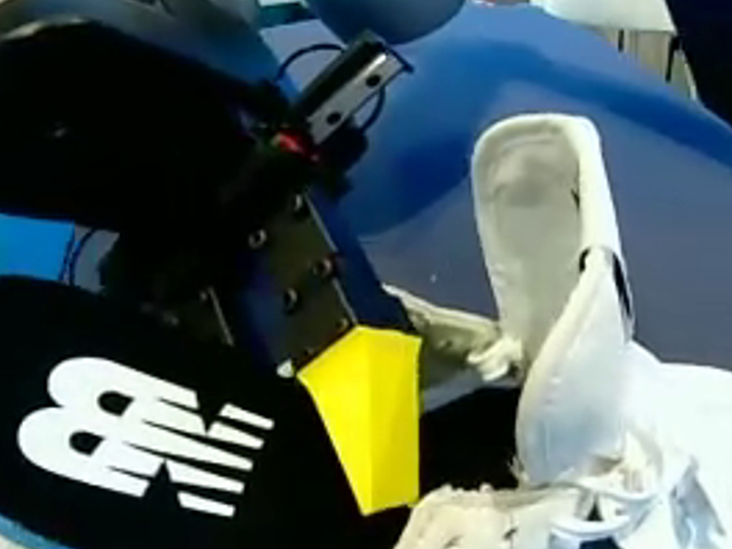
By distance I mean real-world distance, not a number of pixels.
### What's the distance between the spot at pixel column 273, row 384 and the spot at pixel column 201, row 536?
4.7 cm

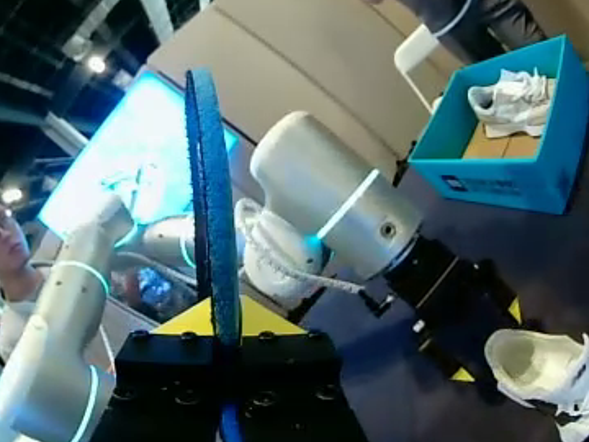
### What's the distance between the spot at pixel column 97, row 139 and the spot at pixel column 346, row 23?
184.3 cm

